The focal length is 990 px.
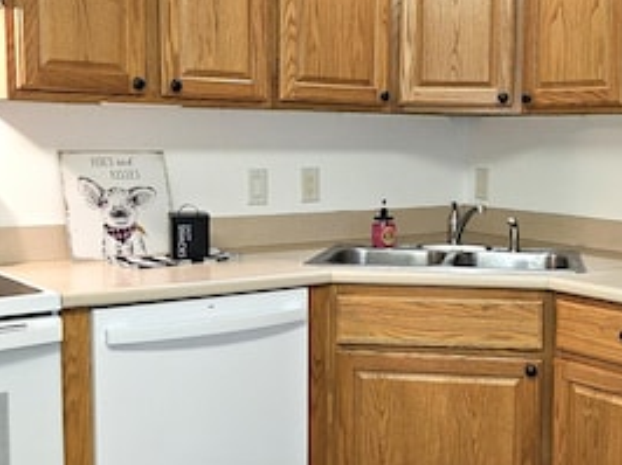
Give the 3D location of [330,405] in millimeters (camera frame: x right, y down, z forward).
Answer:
(60, 494, 2817)

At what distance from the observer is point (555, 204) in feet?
11.1

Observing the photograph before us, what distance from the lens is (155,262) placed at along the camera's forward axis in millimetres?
2898

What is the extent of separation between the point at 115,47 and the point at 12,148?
1.47ft

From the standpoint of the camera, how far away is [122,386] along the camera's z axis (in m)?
2.46

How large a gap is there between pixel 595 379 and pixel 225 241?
1.28 m

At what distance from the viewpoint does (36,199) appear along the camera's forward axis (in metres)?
2.91

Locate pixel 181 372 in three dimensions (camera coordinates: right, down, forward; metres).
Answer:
(-0.32, 0.36, 2.54)

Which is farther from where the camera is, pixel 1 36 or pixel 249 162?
pixel 249 162

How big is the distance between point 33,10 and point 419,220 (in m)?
1.63

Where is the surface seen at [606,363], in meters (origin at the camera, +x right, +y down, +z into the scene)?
(0.77, 0.34, 2.51)

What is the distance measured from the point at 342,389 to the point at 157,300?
627mm

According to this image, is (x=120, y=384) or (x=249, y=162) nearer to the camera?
(x=120, y=384)

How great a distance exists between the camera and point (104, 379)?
243cm

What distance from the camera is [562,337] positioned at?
263 cm

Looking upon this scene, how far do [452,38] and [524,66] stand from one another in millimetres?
247

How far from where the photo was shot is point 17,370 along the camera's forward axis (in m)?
2.30

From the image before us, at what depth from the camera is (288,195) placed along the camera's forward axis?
132 inches

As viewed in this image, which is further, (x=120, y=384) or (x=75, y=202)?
(x=75, y=202)

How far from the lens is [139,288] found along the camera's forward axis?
8.06ft

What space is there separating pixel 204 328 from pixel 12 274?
54 cm
